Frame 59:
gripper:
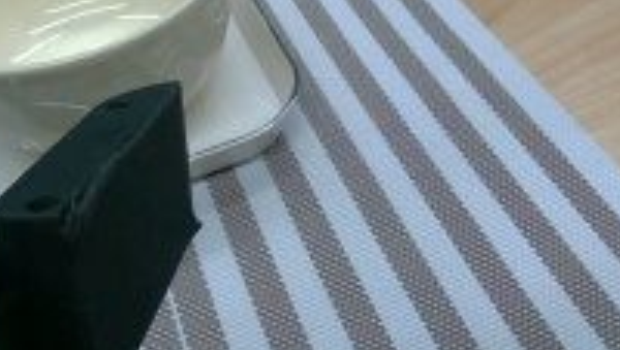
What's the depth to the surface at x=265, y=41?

28.4 cm

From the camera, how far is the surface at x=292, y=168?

25.3 cm

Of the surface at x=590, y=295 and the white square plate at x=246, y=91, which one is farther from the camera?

The white square plate at x=246, y=91

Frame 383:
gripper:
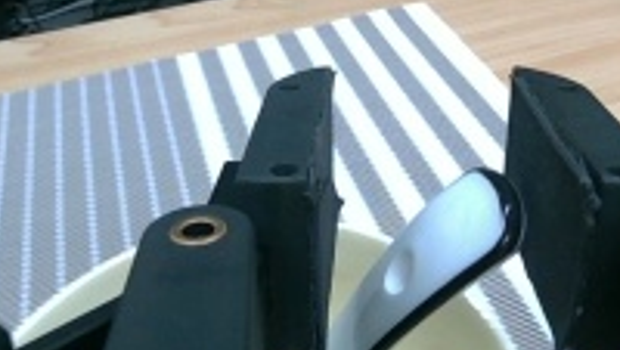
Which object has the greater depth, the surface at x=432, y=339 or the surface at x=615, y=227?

The surface at x=432, y=339

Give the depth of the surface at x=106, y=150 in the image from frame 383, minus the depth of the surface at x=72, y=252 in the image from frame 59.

25.3 cm

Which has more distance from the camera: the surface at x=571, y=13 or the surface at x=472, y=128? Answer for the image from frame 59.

The surface at x=571, y=13

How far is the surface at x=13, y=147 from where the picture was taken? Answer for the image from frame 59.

26.9 cm

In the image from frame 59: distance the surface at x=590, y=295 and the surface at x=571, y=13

14.7 cm

